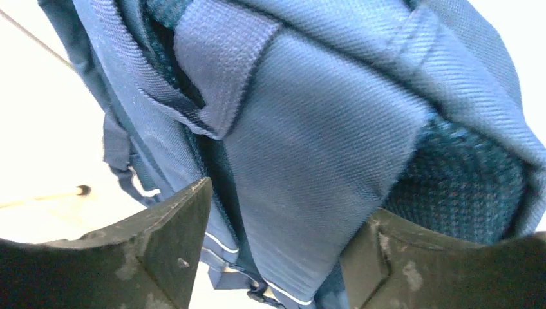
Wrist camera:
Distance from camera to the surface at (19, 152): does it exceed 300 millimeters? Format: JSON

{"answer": true}

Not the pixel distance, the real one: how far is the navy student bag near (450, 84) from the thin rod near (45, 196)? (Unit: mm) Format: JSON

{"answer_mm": 714}

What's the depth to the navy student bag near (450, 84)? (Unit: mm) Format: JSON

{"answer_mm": 75}

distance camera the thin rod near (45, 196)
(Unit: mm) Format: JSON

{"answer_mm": 560}

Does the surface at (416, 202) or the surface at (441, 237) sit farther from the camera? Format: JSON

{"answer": "surface at (416, 202)"}

